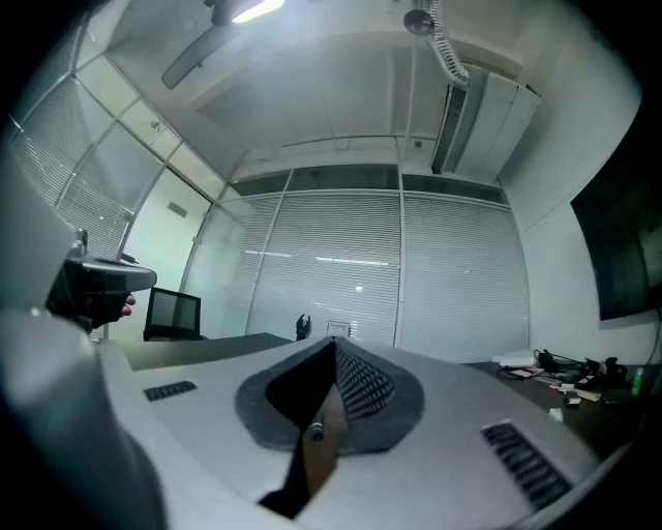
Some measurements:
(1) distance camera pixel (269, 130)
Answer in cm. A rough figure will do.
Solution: 192
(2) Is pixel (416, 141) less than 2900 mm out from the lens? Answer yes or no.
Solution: Yes.
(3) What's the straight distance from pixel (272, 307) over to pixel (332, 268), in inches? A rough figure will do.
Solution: 25
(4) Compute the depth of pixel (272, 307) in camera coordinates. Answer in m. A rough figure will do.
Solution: 1.31
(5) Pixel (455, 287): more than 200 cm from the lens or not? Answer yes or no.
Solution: No.
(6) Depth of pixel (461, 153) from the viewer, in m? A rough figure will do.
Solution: 1.12
